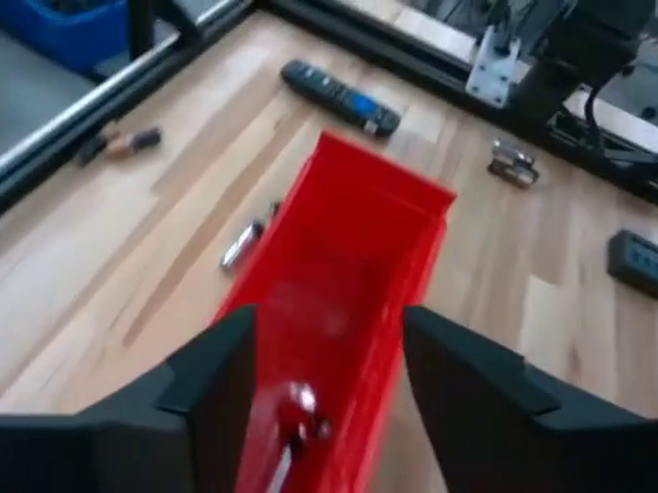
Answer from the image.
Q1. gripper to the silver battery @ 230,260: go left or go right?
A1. left

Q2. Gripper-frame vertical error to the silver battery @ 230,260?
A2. down by 7.0cm

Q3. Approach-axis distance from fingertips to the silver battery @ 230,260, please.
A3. around 22.3cm

